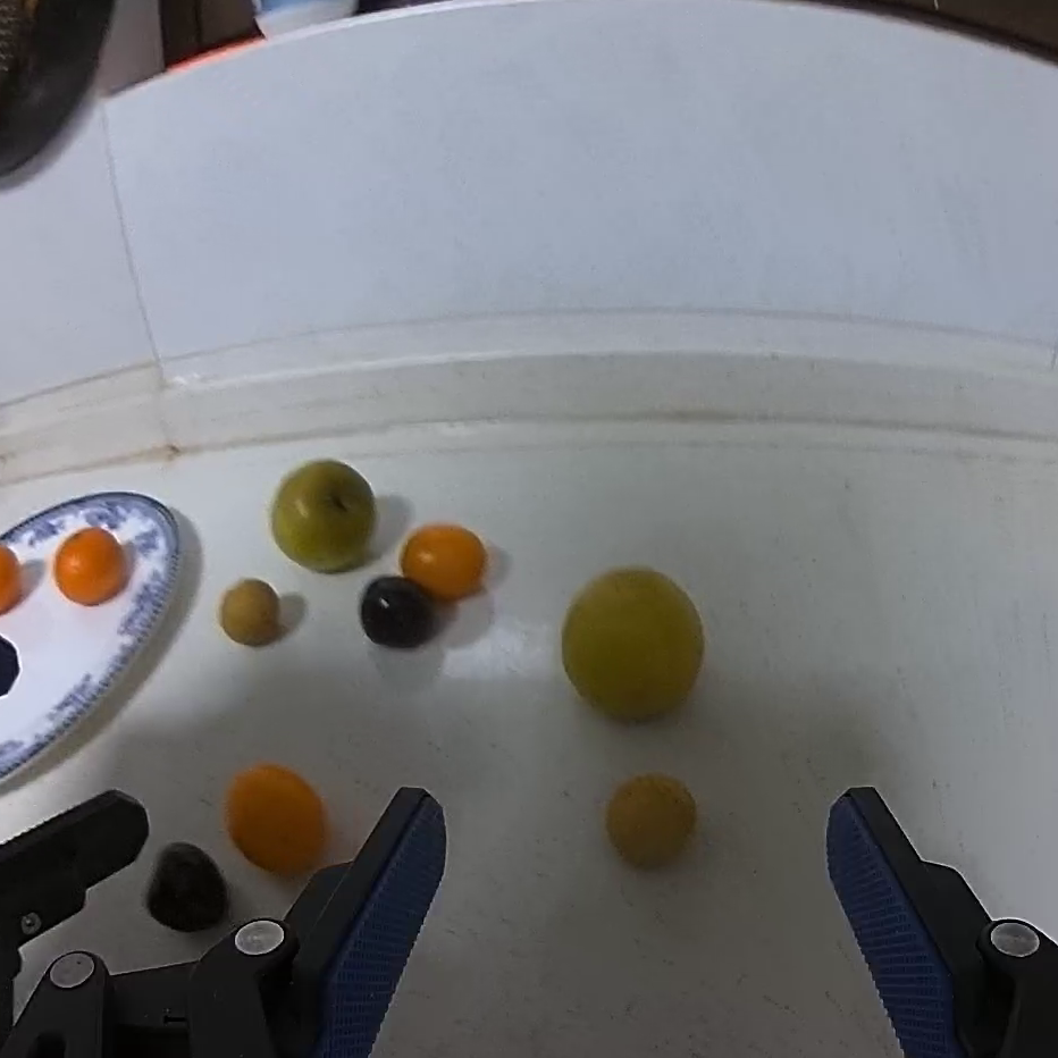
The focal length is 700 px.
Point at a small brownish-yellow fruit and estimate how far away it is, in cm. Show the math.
Location: (654, 808)
Endpoints: (624, 859), (675, 779)
Apparent span = √((675 - 624)² + (859 - 779)²) = 95 px
Physical span ≈ 2.8 cm
Distance from the camera = focal length × physical span / apparent span = 700 × 2.8 / 95 = 20.6 cm
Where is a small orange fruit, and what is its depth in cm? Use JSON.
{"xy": [275, 819], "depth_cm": 18.1}
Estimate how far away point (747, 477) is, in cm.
35.5
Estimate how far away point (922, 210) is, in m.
0.321
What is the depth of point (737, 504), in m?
0.336
